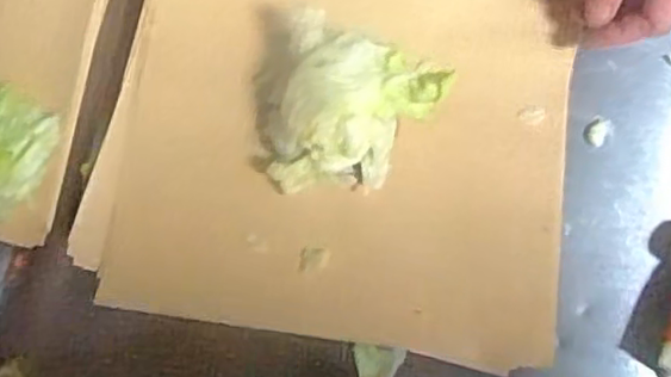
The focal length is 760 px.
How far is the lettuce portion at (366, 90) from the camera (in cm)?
49.3
